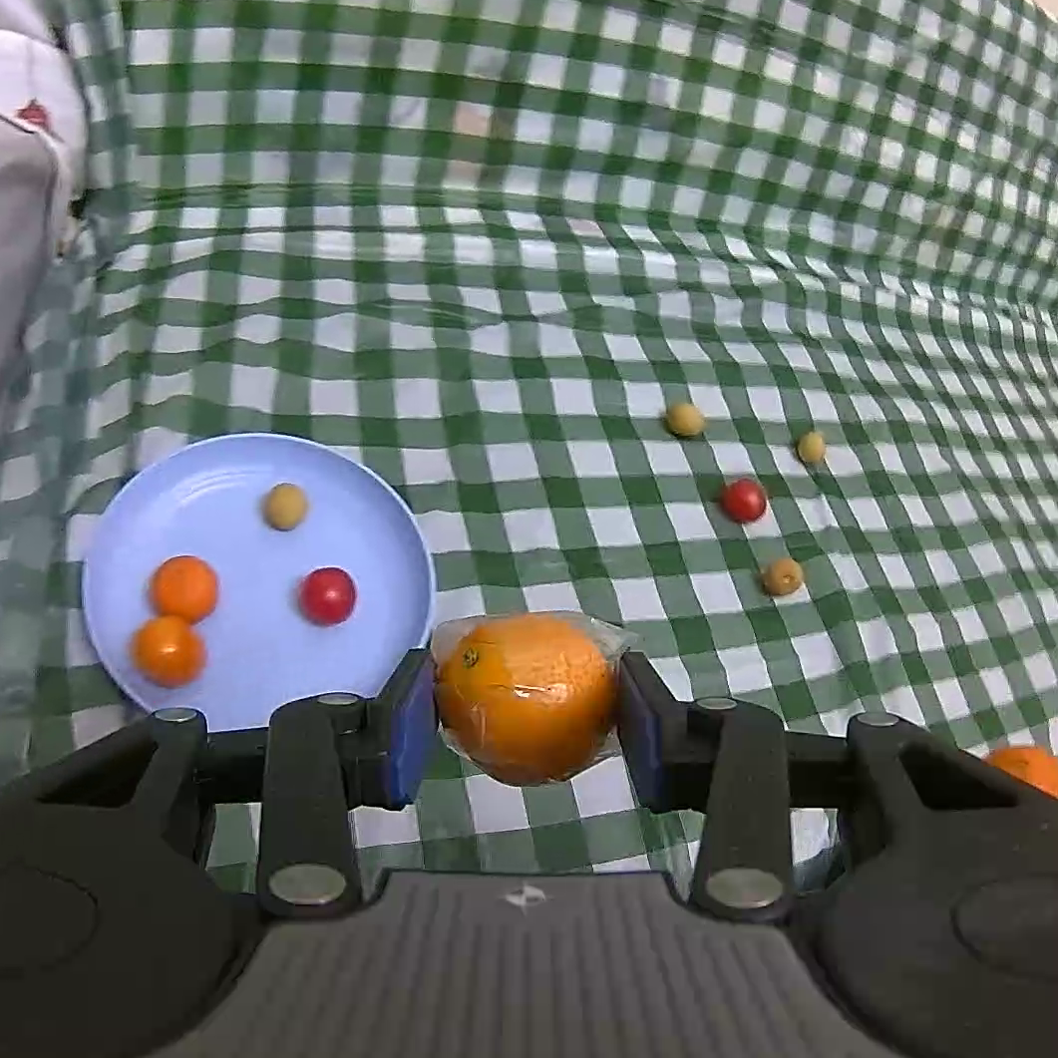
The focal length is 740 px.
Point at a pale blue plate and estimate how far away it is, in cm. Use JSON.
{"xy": [198, 501], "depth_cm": 40.6}
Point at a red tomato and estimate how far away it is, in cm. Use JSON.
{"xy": [326, 590], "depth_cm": 37.9}
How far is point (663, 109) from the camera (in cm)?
64.7
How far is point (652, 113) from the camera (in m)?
0.648
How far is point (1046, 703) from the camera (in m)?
0.482
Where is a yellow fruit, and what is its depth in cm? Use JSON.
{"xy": [686, 420], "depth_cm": 55.2}
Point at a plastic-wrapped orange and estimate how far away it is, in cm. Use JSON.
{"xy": [526, 694], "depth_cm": 12.5}
